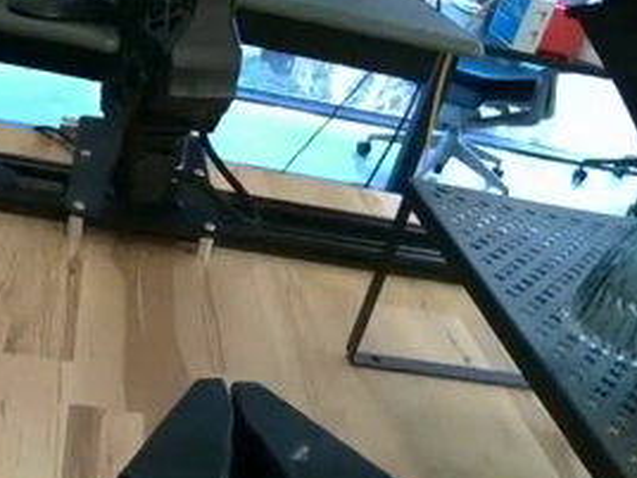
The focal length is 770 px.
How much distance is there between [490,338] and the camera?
2.111ft

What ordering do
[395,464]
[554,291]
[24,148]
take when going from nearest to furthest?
[554,291] < [395,464] < [24,148]

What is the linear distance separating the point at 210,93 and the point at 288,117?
3057mm

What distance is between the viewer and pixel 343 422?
49.4 centimetres

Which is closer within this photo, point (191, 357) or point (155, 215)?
point (191, 357)

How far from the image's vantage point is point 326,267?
0.670m

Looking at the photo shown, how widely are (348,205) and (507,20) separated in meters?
1.702

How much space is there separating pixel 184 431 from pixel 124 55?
1.799ft

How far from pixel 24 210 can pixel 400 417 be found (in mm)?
328

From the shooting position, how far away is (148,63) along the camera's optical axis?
22.20 inches

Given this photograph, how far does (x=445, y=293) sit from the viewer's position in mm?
688

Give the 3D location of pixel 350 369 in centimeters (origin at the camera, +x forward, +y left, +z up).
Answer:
(54.8, -2.0, -9.1)

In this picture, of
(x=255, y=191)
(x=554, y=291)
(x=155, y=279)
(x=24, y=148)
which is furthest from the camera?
(x=255, y=191)

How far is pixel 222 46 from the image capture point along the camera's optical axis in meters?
0.568

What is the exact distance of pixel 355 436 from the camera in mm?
483

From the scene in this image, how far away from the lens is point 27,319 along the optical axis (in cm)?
47.9

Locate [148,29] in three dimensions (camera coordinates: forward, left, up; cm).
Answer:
(56.5, 12.6, 15.4)

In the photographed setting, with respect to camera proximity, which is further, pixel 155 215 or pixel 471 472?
pixel 155 215

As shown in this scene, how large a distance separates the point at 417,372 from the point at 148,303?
0.197m

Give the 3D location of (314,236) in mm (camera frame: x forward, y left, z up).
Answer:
(686, 6, 2)

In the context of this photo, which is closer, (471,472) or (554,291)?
(554,291)

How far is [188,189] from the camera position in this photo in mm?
657

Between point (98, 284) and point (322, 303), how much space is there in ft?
0.580
